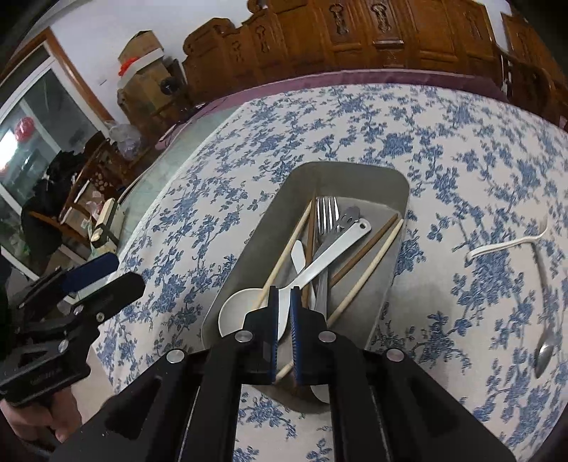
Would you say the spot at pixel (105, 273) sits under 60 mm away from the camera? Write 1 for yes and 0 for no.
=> 0
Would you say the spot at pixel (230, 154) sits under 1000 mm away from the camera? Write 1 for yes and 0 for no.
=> 1
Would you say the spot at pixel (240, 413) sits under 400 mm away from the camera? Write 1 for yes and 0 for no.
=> 1
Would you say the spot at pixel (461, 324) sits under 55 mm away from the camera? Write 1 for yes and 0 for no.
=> 0
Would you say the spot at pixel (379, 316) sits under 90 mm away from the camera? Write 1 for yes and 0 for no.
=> 0
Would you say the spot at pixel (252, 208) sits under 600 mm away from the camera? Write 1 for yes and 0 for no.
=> 1
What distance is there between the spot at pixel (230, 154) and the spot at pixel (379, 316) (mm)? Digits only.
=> 400
